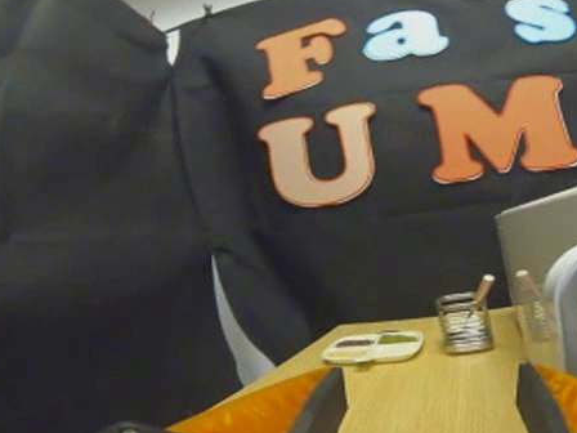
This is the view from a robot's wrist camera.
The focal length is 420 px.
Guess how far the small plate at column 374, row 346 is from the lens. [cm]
72.1 cm.
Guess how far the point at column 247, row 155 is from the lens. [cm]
119.0 cm.
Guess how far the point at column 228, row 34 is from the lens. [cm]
124.8 cm.
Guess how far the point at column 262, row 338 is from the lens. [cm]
113.4 cm.
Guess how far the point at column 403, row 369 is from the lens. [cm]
58.2 cm.
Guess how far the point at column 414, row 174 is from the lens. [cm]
97.3 cm.
